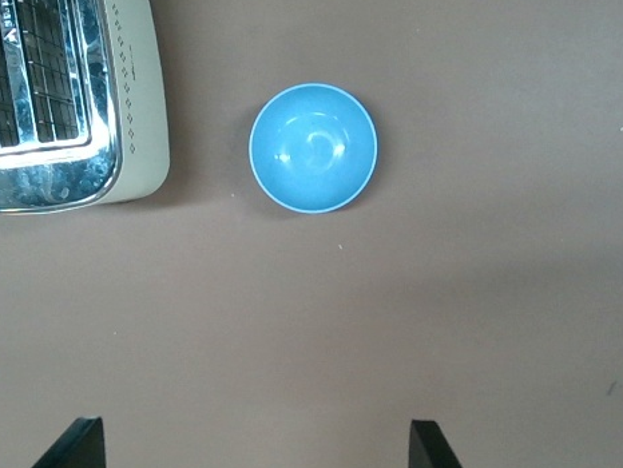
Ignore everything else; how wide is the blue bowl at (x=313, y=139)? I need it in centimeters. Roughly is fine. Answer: Looks like 14 centimeters.
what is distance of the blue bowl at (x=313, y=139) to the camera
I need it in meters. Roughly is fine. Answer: The camera is 0.59 meters from the blue bowl at (x=313, y=139).
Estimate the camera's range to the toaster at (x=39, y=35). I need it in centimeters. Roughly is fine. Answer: It's about 44 centimeters away.
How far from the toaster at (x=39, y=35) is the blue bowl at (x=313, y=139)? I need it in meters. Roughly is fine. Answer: Estimated: 0.29 meters.
